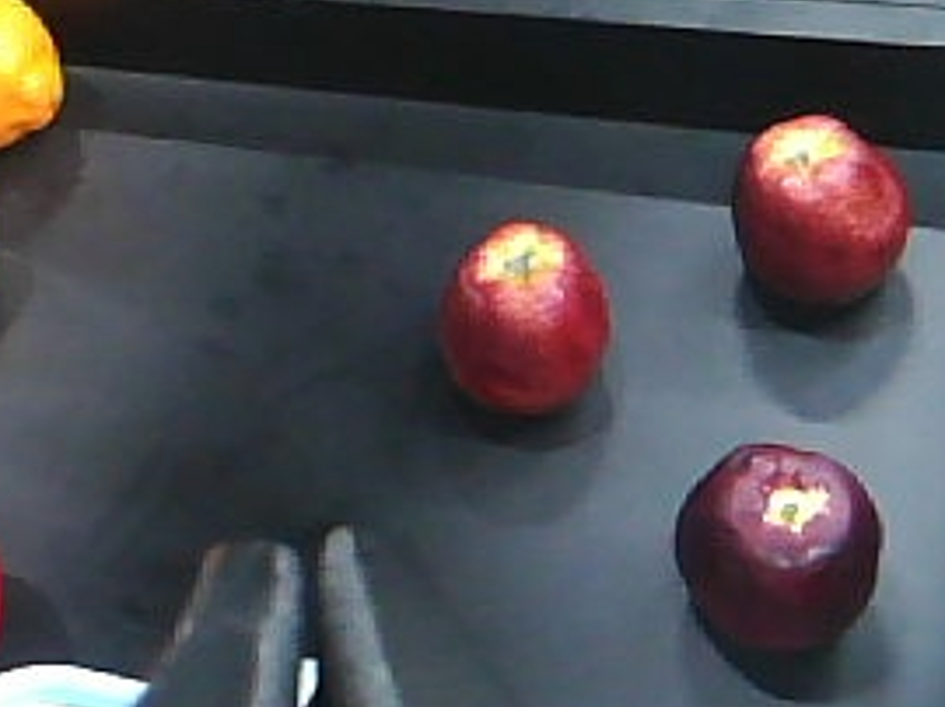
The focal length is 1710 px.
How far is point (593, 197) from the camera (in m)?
0.84
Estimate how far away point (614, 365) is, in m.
0.78
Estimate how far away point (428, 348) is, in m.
0.81
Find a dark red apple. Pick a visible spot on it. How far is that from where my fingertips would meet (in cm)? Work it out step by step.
Where the fingertips would meet: pixel (323, 656), depth: about 12.0 cm
Dark red apple: pixel (778, 533), depth: about 62.7 cm
Ahead = object depth - fingertip depth = 62.7 - 12.0 = 50.7 cm
Right of the fingertips: about 16.7 cm
Down from the fingertips: about 8.1 cm
Straight-line distance = sqrt(ahead^2 + right^2 + down^2) = sqrt(50.7^2 + 16.7^2 + 8.1^2) = 54.0 cm
